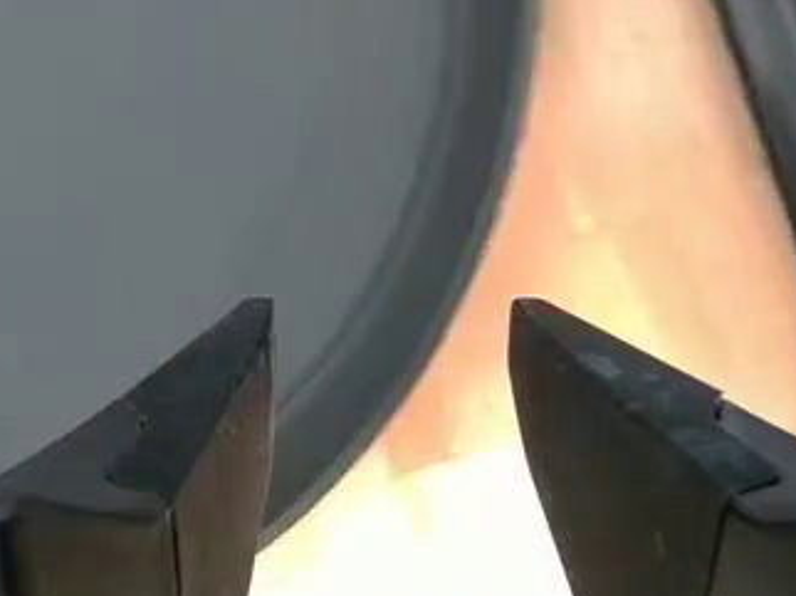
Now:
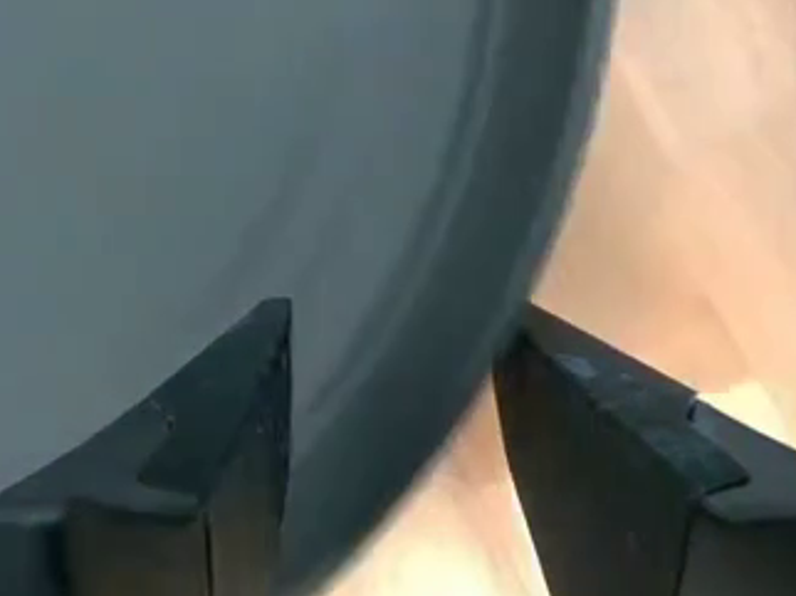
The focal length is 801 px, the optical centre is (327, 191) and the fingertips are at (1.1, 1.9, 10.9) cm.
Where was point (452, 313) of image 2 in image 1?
[402, 325]
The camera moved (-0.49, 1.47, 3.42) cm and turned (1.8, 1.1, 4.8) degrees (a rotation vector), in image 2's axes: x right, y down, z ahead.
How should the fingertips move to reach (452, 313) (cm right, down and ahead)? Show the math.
Same point in image 1: (402, 325)
Lens distortion: small
With the camera's turn undone = (402, 325) rotated by (-1.8, -1.1, -4.8) degrees = (399, 345)
Shift in x = 399 - 452 = -53 px
Pixels from centre = 399 - 327 = 72 px
Depth = (focal length * move right - pixels from centre * move ahead) / shift = (801 * (-0.49) - 72 * 3.42) / (-53) = (-392.49 - 246.24) / (-53) = -638.73 / (-53) = 12.1 cm
Right of the camera = (x - centre x) * depth / focal length = (452 - 327) * 12.1 / 801 = 1.9 cm
Down from the camera = (y - centre y) * depth / focal length = (313 - 191) * 12.1 / 801 = 1.8 cm
Offset = (right, down, depth) - fingertips = (1.9, 1.8, 12.1) - (1.1, 1.9, 10.9) = (0.8, -0.1, 1.2) cm
If I closed now, would that point be between the fingertips? maybe
